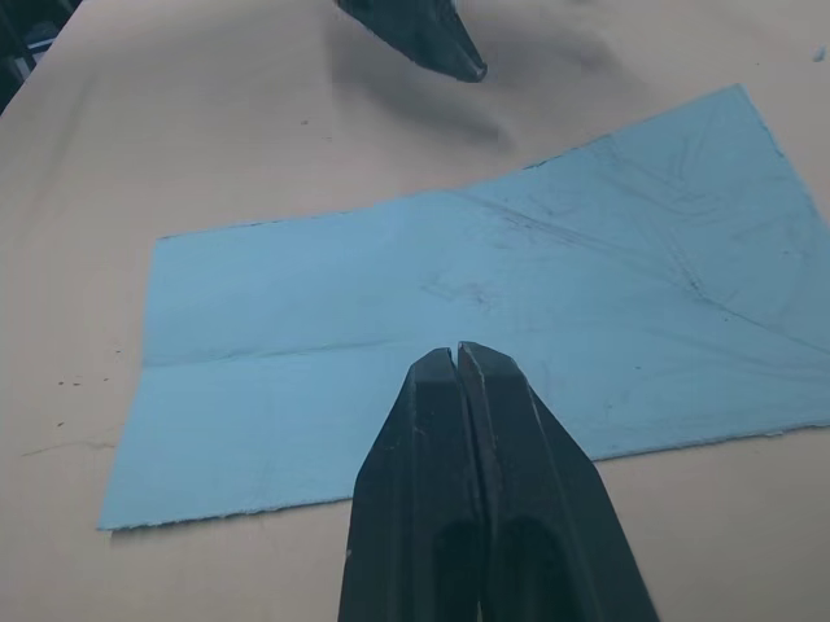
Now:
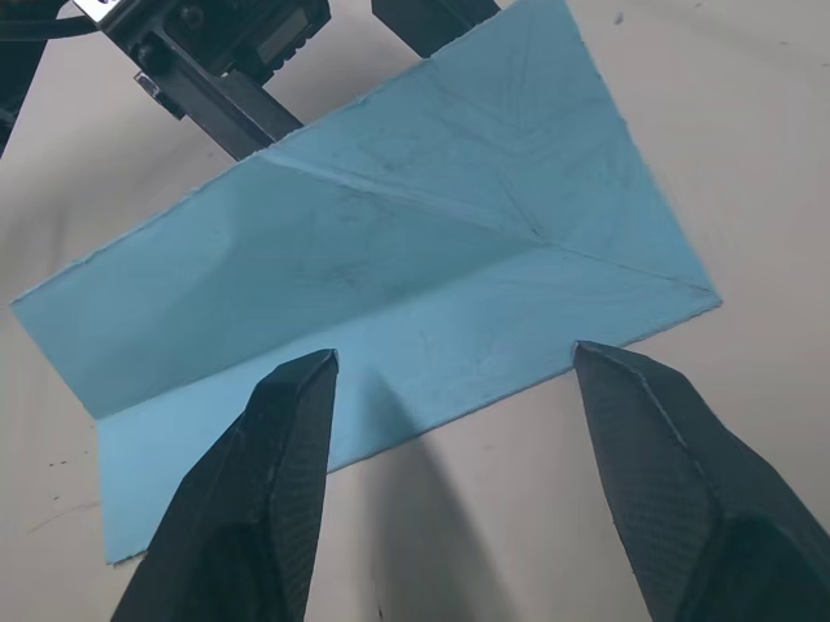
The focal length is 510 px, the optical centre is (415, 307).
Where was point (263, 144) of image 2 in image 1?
moved
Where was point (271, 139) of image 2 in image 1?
moved
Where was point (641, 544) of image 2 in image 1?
on the gripper
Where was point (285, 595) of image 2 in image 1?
on the gripper
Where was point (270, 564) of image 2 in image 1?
on the gripper
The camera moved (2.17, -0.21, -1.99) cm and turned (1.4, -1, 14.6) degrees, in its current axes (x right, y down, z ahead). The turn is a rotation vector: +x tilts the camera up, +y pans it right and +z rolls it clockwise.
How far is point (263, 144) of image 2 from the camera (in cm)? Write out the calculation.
Match in image 1: it moved, so can't triangulate
Depth ≈ 11.6 cm
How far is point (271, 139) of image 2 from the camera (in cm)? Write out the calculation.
Match in image 1: it moved, so can't triangulate
Depth ≈ 11.4 cm
